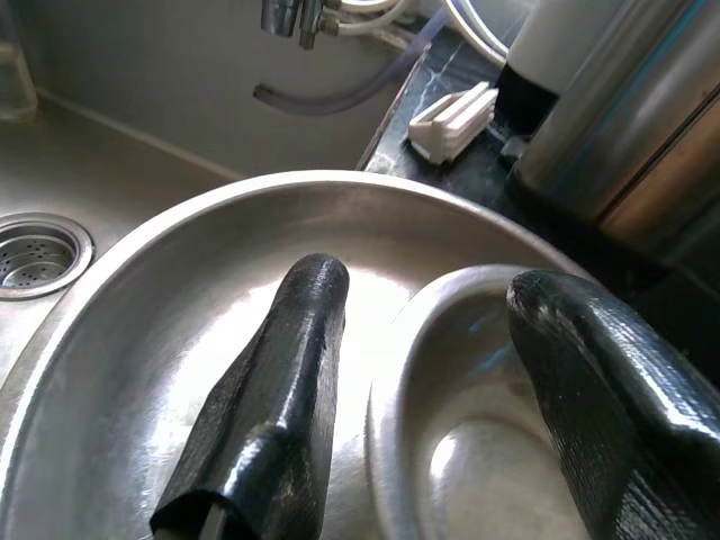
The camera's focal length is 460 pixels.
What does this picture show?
It shows a black two-fingered gripper over a small metal bowl inside a larger metal basin, beside a sink and a dark counter.
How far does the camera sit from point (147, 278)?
12.3 cm
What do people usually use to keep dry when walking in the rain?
An umbrella or raincoat.
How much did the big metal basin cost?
Can't tell from the photo.
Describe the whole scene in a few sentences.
Two black gripper fingers reach over a large, shiny metal basin with a smaller metal bowl inside it. On the left is a steel sink with a round drain strainer, and some hoses hang near the top. To the right, a dark countertop holds a small off-white object and a few larger items, including a shiny metallic one.
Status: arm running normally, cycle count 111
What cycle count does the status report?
The cycle count is 111.
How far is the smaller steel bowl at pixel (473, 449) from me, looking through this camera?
13.7 cm
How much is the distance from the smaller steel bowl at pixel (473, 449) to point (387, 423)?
5.5 cm
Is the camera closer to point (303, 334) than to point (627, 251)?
yep
